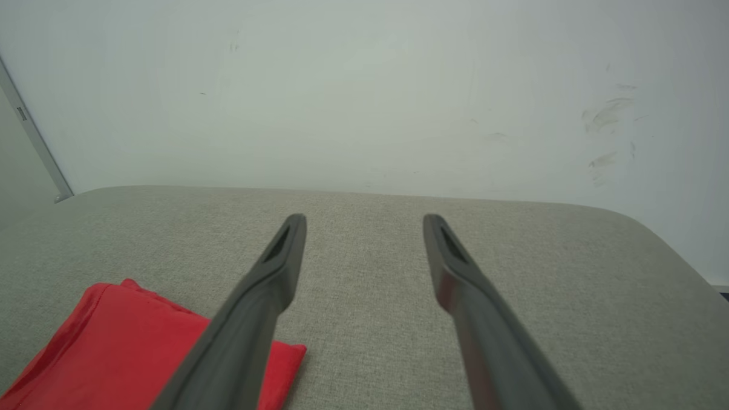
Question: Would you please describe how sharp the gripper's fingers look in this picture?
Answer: Somewhat blurry

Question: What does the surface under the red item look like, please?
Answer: A grey, finely textured tabletop

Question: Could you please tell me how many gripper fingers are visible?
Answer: Two

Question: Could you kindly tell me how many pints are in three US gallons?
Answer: There are 24 US pints in three US gallons.

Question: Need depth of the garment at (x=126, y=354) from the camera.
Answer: About 243 millimeters

